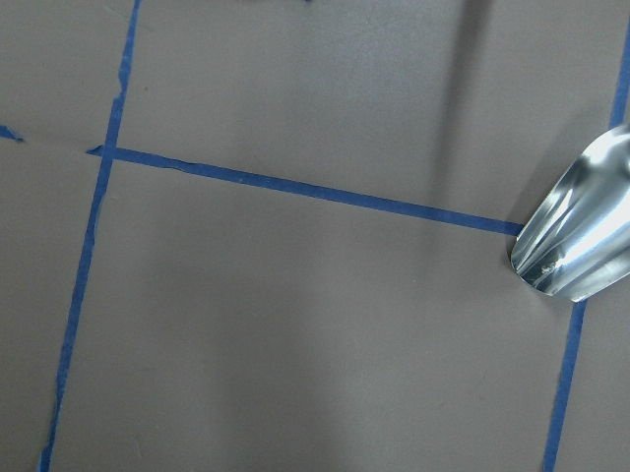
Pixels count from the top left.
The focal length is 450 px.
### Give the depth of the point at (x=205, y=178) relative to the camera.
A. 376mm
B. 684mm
A.

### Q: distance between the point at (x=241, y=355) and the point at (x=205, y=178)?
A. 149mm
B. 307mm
A.

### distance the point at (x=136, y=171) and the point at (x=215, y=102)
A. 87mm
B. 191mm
A.

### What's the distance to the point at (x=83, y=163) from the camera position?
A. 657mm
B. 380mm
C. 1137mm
B.

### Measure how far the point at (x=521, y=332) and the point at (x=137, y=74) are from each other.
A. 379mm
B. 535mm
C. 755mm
A.

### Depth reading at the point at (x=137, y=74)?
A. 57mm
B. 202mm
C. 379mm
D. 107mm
C.

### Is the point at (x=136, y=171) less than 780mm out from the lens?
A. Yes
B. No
A.

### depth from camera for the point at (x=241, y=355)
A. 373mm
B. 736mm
A.

